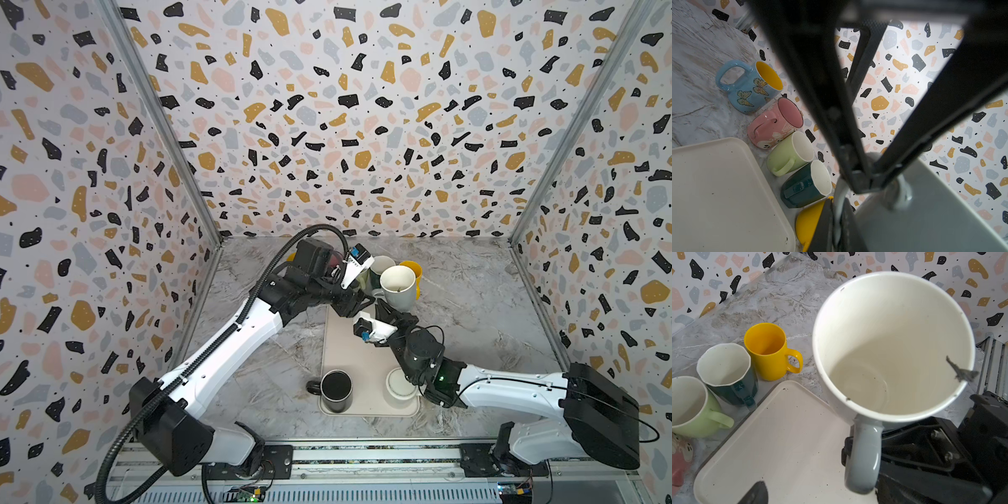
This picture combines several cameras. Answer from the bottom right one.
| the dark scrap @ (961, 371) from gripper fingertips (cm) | 8.9 |
